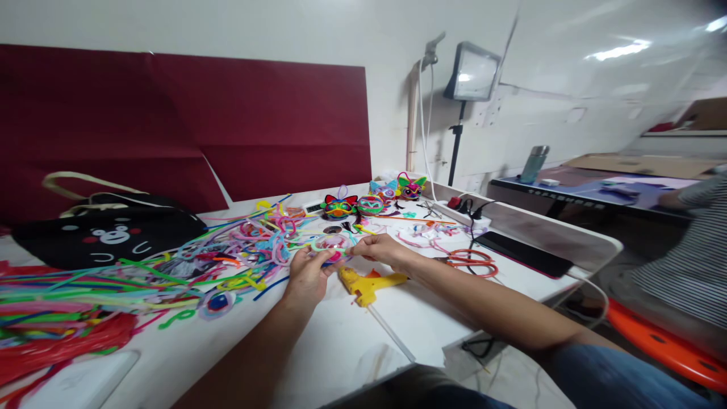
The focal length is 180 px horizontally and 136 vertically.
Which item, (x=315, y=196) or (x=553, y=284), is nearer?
(x=553, y=284)

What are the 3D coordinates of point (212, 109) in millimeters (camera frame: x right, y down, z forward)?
(-432, -355, 484)

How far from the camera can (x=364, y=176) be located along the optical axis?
2.459 feet

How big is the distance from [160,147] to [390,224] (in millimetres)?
687

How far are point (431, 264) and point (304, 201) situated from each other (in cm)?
51.9

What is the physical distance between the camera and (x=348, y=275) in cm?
33.7

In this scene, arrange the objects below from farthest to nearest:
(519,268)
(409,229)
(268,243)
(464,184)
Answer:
(464,184), (409,229), (268,243), (519,268)

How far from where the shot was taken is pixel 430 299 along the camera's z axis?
0.297m

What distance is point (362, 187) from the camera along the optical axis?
0.688 m

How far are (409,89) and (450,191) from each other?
1.588 ft

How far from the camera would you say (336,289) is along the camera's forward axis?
0.331 meters

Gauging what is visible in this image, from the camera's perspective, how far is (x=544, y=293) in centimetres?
29.9

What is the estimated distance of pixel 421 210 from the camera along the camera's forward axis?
60.4 cm

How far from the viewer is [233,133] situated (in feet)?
1.738

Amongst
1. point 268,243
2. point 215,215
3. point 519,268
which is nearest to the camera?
point 519,268

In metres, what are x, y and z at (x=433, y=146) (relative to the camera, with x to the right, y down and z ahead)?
(0.274, -0.349, 0.766)

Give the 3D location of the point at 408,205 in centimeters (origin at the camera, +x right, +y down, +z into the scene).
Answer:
(14.2, -0.9, 65.6)

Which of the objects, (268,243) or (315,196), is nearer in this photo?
(268,243)

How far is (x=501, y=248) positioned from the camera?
1.550ft

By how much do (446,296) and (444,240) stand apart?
0.708 feet

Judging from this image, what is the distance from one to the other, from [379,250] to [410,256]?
1.84 inches

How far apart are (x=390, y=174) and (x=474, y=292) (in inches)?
23.58

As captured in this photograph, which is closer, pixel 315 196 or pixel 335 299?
pixel 335 299
